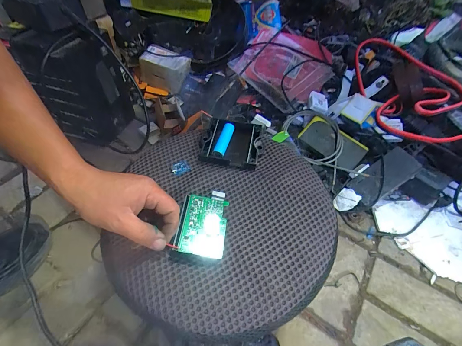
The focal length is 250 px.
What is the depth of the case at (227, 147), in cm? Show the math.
Edges: (200, 141), (257, 150)
Actual size ≈ 9.5 cm
Size in the image = √((257 - 200)² + (150 - 141)²) = 58 px
Distance from the camera = focal length · actual size / size in the image = 250 · 9.5 / 58 = 40.9 cm
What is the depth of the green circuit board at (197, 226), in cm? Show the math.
Edges: (213, 196), (202, 257)
Actual size ≈ 7.8 cm
Size in the image = √((213 - 202)² + (257 - 196)²) = 62 px
Distance from the camera = focal length · actual size / size in the image = 250 · 7.8 / 62 = 31.5 cm
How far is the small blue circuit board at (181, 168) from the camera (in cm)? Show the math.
Edges: (171, 168), (190, 168)
Actual size ≈ 3.0 cm
Size in the image = 190 - 171 = 19 px
Distance from the camera = focal length · actual size / size in the image = 250 · 3.0 / 19 = 39.5 cm
